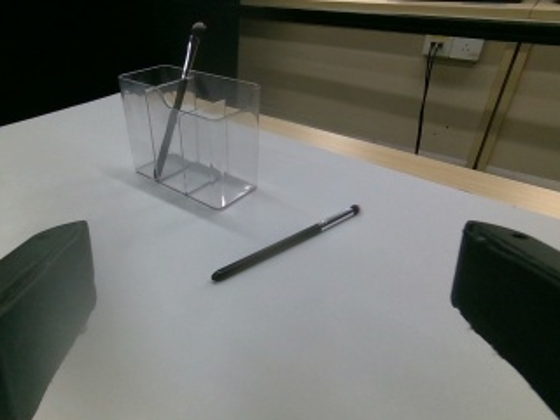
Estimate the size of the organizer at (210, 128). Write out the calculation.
Actual size ≈ 11.3 cm
Edges: (189, 77), (189, 195)
Size in pixels = 195 − 77 = 118 px
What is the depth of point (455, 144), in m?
1.355
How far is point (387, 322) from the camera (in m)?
0.234
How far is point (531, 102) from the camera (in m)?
1.179
